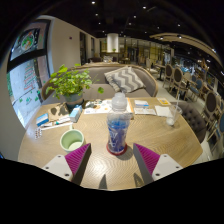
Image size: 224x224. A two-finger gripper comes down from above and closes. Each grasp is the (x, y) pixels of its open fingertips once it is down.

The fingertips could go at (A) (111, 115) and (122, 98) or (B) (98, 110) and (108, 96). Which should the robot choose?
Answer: A

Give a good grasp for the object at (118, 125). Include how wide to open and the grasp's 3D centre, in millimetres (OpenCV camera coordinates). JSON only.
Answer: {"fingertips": [[102, 105], [135, 108]], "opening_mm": 84, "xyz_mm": [17, -12, 224]}

